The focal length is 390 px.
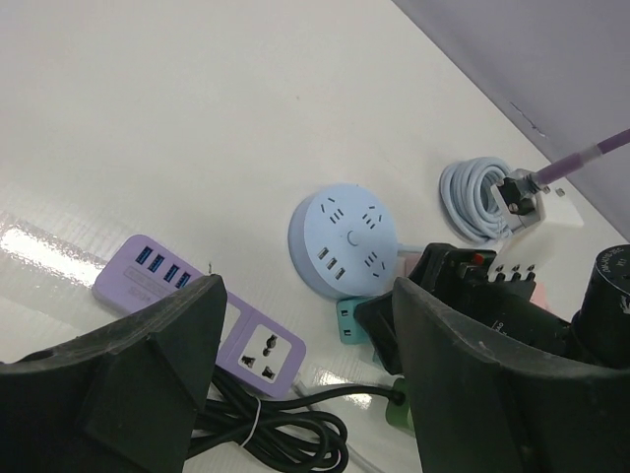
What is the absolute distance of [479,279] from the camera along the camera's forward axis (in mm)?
243

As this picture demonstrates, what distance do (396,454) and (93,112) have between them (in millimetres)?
397

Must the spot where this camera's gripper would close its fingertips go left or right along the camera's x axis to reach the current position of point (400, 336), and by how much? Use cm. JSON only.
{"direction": "right", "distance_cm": 3.2}

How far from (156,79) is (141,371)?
1.015 feet

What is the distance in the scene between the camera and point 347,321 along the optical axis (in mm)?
345

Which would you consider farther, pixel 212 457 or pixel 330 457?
pixel 330 457

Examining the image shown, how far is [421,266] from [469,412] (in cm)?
19.4

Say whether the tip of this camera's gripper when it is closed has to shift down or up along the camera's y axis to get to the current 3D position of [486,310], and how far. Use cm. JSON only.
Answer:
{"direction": "down", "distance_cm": 3.0}

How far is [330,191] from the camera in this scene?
356mm

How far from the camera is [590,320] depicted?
18.1 cm

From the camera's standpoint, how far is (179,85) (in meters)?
0.33

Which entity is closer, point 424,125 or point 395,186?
point 395,186

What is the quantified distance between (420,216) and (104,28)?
359 millimetres

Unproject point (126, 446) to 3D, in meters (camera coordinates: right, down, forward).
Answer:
(-0.038, 0.041, 0.076)

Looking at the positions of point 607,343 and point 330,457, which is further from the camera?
point 330,457

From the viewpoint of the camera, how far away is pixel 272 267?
341 millimetres

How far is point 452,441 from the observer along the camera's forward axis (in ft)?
0.26

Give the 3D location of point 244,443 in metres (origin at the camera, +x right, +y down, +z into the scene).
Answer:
(-0.053, 0.146, 0.274)

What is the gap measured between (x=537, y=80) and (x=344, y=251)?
46.4cm

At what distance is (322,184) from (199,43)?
17.3 cm

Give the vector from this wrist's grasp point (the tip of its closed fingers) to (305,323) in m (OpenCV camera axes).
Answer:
(-0.008, 0.059, 0.196)

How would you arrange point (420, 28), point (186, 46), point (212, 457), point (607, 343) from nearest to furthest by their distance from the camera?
point (607, 343) → point (212, 457) → point (186, 46) → point (420, 28)

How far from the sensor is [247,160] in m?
0.35

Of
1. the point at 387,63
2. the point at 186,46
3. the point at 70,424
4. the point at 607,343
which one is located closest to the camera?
the point at 70,424

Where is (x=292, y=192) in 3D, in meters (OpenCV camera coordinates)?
(-0.025, -0.045, 0.369)

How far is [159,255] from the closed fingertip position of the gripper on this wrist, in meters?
0.16

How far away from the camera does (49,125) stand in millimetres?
274
